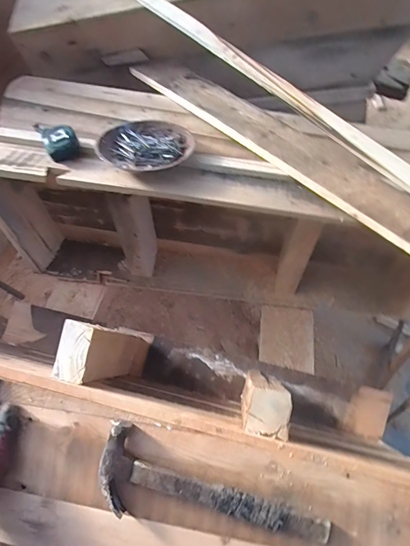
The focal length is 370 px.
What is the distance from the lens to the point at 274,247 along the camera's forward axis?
88.7cm

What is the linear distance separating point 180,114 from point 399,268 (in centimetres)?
58.9

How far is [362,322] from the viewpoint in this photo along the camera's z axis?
137.5cm

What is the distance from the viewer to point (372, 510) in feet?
1.654

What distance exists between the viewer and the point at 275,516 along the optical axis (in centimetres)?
49.8

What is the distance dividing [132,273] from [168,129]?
38.7 cm

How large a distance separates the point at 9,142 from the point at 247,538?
0.793m

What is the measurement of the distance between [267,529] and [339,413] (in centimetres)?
35.3

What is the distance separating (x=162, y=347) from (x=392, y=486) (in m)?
0.535

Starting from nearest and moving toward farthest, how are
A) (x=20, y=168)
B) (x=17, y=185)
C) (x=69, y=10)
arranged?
(x=20, y=168)
(x=17, y=185)
(x=69, y=10)

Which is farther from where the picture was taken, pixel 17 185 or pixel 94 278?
pixel 94 278

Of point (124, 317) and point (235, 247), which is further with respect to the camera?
point (124, 317)

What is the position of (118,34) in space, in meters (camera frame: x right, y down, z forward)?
(-0.218, -0.600, 0.928)

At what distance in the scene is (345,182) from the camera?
635 millimetres

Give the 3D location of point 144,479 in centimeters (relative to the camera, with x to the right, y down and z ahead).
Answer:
(-8.5, 29.2, 52.0)

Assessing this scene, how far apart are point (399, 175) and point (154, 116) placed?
20.00 inches

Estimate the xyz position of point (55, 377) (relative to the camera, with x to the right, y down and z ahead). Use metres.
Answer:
(-0.238, 0.166, 0.588)

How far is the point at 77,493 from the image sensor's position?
1.789 ft

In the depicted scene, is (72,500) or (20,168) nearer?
(72,500)

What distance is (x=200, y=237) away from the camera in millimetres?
915

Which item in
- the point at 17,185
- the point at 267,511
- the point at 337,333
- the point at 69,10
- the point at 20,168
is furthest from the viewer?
the point at 337,333

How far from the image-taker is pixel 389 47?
0.948 metres

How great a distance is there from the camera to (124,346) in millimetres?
787
